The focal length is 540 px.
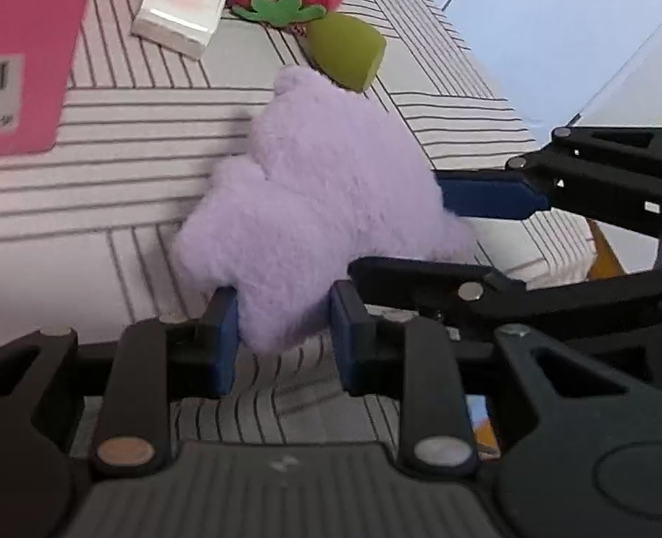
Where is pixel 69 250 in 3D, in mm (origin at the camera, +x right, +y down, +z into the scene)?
(-95, -4, 182)

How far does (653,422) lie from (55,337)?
0.337ft

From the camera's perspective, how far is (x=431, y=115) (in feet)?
1.135

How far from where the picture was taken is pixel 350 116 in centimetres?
18.3

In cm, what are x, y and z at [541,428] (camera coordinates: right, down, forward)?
(2.9, 2.3, 6.9)

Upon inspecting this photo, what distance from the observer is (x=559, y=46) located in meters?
1.044

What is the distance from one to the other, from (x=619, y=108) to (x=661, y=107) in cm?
13.6

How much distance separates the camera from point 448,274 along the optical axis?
0.154 metres

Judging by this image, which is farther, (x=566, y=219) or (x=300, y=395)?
(x=566, y=219)

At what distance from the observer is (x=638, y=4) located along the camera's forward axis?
3.324ft

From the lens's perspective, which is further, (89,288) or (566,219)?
(566,219)

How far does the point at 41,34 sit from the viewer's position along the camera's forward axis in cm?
13.7

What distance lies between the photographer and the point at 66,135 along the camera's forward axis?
0.202m

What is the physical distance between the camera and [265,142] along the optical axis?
0.173m

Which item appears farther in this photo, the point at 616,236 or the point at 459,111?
the point at 616,236

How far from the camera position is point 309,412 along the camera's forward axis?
0.677 feet

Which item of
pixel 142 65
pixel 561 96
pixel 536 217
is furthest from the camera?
pixel 561 96

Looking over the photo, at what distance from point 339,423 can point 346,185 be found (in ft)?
0.317

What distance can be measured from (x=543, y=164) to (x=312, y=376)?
119 millimetres

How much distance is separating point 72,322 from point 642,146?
221 millimetres

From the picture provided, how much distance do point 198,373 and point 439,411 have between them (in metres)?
0.051

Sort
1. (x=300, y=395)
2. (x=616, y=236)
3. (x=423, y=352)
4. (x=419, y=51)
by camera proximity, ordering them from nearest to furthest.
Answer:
1. (x=423, y=352)
2. (x=300, y=395)
3. (x=419, y=51)
4. (x=616, y=236)

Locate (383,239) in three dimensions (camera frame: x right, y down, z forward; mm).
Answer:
(17, -9, 176)
